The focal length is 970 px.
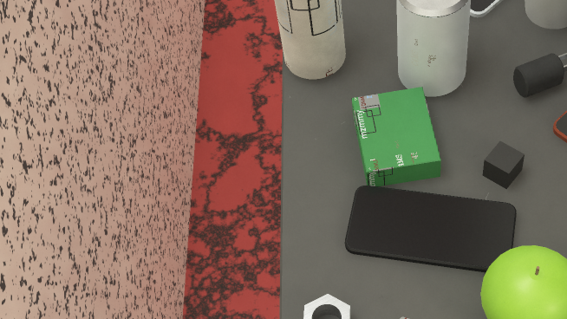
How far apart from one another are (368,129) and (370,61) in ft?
0.359

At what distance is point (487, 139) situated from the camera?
2.988ft

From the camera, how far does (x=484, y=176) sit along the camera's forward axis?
88.8 cm

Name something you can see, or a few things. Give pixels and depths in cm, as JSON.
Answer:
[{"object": "nut", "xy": [322, 309], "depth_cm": 81.9}]

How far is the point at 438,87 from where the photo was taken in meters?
0.929

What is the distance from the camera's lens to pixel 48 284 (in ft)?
3.648

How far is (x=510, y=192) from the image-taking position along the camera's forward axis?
0.876 meters

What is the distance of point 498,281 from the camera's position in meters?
0.757

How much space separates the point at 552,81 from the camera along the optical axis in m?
0.918

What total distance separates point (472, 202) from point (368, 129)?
11.6 cm

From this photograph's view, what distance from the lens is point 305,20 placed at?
0.897 m

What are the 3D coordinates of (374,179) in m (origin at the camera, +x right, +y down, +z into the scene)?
(0.083, 0.018, 0.883)

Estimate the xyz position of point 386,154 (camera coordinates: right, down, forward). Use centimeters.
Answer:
(9.3, -0.4, 88.0)
